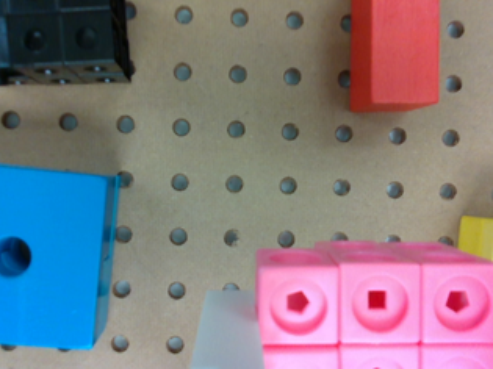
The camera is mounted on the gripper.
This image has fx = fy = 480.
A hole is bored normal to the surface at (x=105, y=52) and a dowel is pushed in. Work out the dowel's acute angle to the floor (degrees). 86 deg
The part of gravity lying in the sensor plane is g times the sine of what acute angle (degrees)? 4 deg
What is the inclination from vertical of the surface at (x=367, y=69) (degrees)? 3 deg
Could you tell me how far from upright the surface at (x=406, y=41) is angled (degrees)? 90 deg
